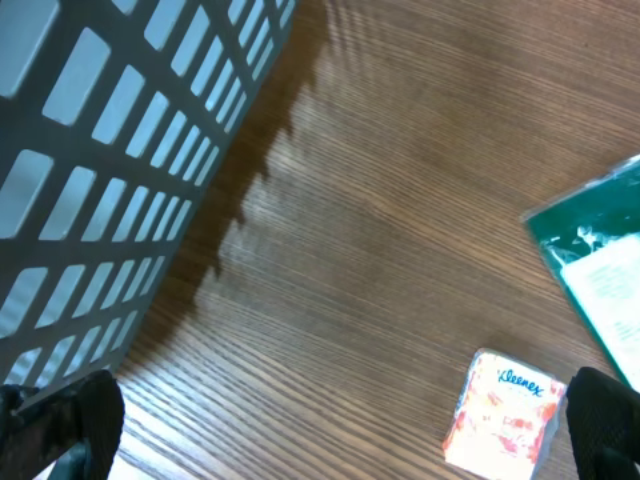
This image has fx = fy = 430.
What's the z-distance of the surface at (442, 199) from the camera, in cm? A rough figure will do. Approx. 30 centimetres
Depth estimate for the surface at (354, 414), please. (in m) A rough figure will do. Approx. 0.29 metres
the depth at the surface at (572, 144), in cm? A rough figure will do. Approx. 29 centimetres
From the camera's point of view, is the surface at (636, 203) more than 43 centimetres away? No
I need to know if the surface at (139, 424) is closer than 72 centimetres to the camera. Yes
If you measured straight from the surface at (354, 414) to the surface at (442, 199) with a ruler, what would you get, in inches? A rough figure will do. Approx. 6 inches
